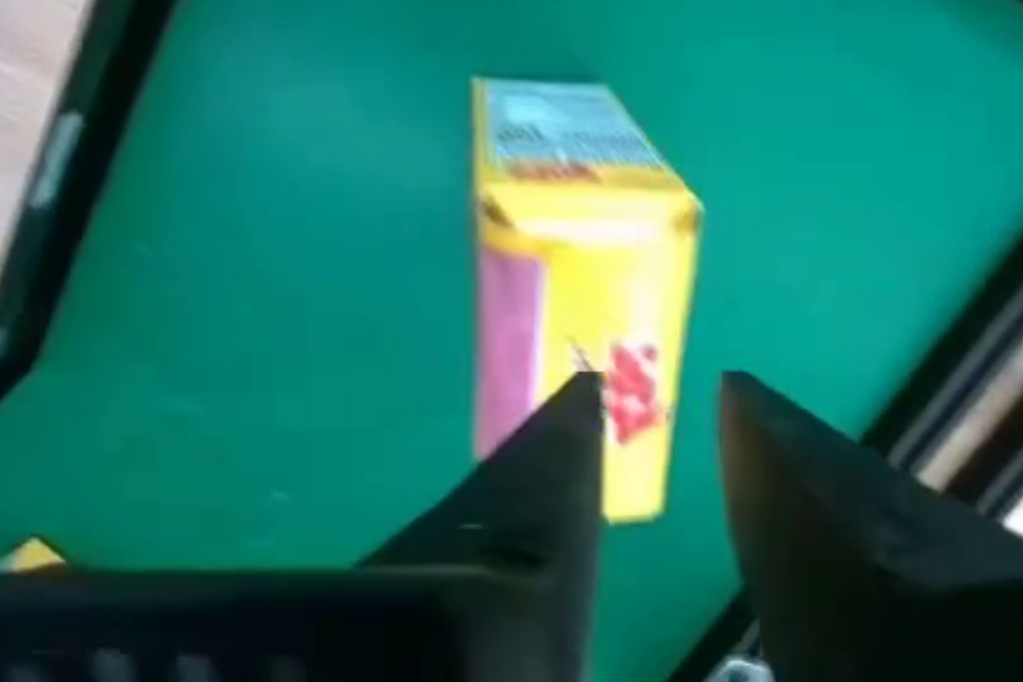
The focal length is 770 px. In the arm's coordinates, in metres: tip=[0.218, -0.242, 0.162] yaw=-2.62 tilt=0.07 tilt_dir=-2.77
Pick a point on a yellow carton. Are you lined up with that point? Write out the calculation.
Yellow carton: at (574, 276)
Going straight down, the gripper lands at: (648, 313)
Gap right in the image ≈ -0.013 m
Gap up in the image ≈ 0.009 m
Image right, in the arm's axes = (cos(yaw), sin(yaw)) = (cos(-2.62), sin(-2.62)) = (-0.867, -0.498)
Image up, in the arm's axes = (-sin(yaw), cos(yaw)) = (0.498, -0.867)
Move = gap right × image right + gap up × image up = -0.013 × (-0.867, -0.498) + 0.009 × (0.498, -0.867) = (0.016, -0.001) m
Goal = tip + move = (0.218, -0.242) + (0.016, -0.001) = (0.234, -0.243) m
Length of the move = √(0.016² + (-0.001)²) = 0.016 m
Lined up (within 0.02 m)? 0.016 < 0.02, so yes
